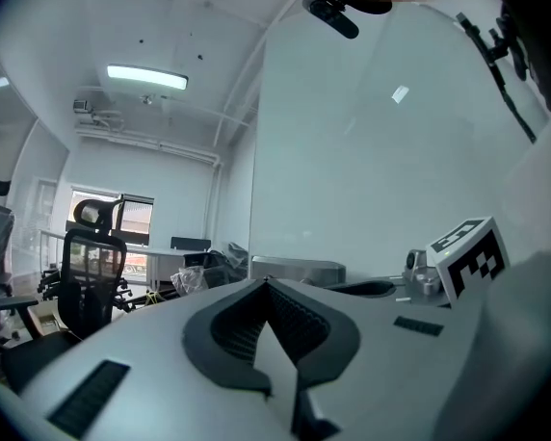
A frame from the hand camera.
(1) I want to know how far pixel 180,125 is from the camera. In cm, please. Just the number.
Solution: 254.3
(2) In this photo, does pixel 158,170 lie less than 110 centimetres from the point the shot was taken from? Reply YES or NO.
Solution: NO
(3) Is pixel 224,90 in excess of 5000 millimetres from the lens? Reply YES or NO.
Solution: NO
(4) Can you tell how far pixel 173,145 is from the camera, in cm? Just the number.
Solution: 235.6
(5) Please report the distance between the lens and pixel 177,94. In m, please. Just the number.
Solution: 1.834
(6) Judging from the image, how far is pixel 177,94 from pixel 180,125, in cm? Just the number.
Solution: 81.0
